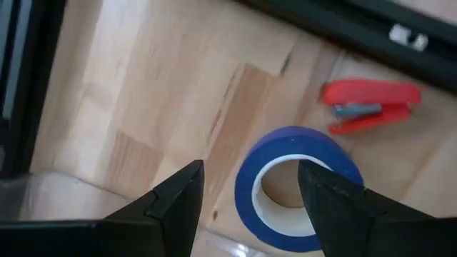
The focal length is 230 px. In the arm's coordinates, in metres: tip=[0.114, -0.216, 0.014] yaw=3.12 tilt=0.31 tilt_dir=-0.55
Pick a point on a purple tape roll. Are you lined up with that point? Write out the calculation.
Purple tape roll: at (289, 142)
Spot straight below the gripper: (257, 162)
Error right in the image ≈ 0.015 m
Error up in the image ≈ 0.011 m
Image right, in the arm's axes = (cos(yaw), sin(yaw)) = (cos(3.12), sin(3.12)) = (-1.000, 0.022)
Image up, in the arm's axes = (-sin(yaw), cos(yaw)) = (-0.022, -1.000)
Move = error right × image right + error up × image up = 0.015 × (-1.000, 0.022) + 0.011 × (-0.022, -1.000) = (-0.015, -0.011) m
Goal = tip + move = (0.114, -0.216) + (-0.015, -0.011) = (0.099, -0.227) m
Length of the move = √((-0.015)² + (-0.011)²) = 0.019 m
Lined up (within 0.02 m)? 0.019 < 0.02, so yes
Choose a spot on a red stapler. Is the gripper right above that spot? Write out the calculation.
Red stapler: at (371, 103)
Spot straight below the gripper: (257, 162)
Error right in the image ≈ 0.050 m
Error up in the image ≈ 0.030 m
Image right, in the arm's axes = (cos(yaw), sin(yaw)) = (cos(3.12), sin(3.12)) = (-1.000, 0.022)
Image up, in the arm's axes = (-sin(yaw), cos(yaw)) = (-0.022, -1.000)
Move = error right × image right + error up × image up = 0.050 × (-1.000, 0.022) + 0.030 × (-0.022, -1.000) = (-0.051, -0.029) m
Goal = tip + move = (0.114, -0.216) + (-0.051, -0.029) = (0.063, -0.245) m
Length of the move = √((-0.051)² + (-0.029)²) = 0.059 m
Lined up (within 0.02 m)? 0.059 ≥ 0.02, so no
